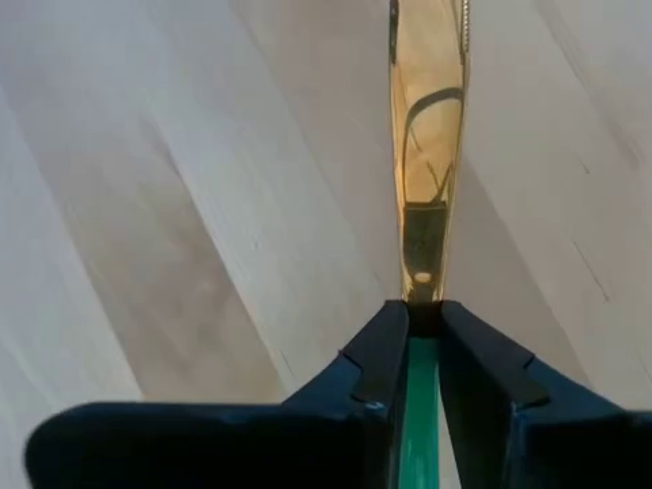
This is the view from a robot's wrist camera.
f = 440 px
**Between the gold-headed knife at pixel (428, 151) and the point at (131, 330), what's closest to the camera?**
The gold-headed knife at pixel (428, 151), I think.

**How far would I have to move to get from the point at (136, 283) to the gold-headed knife at pixel (428, 151) in a straight line?**
They're about 115 millimeters apart.

**Is the point at (94, 144) out past 100 millimeters from the camera?**
Yes.

**What's the distance to the point at (200, 133) from the camera position?**
It's about 161 millimeters away.

